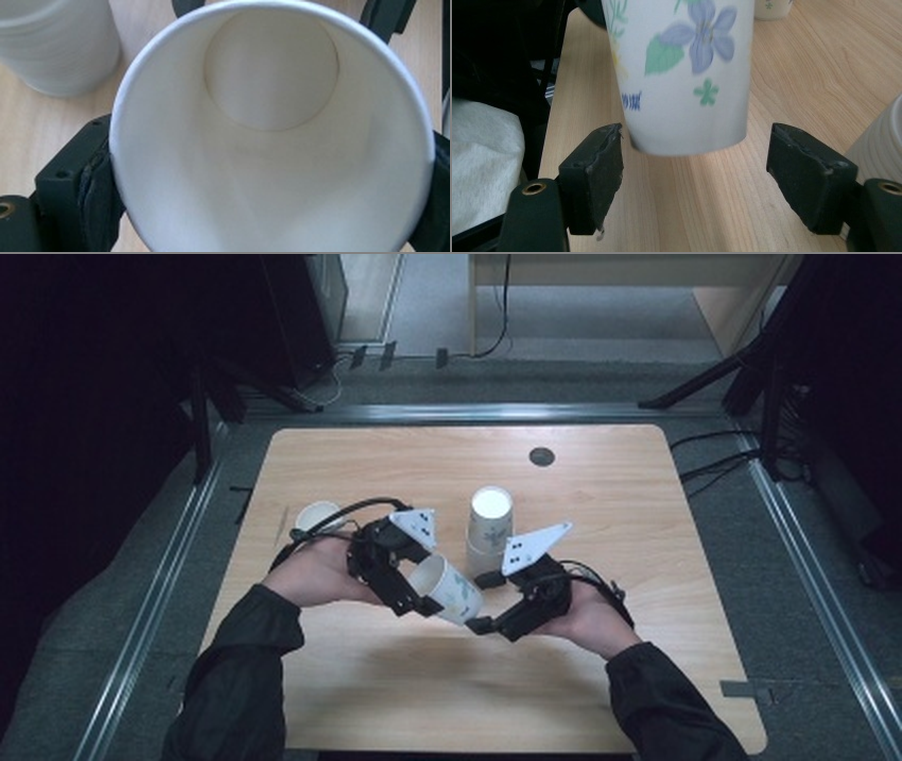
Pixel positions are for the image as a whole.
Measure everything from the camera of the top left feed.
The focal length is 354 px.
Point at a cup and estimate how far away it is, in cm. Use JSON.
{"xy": [271, 148], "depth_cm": 14.8}
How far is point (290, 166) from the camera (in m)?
0.131
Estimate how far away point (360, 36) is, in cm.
6.4
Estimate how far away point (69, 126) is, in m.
0.231
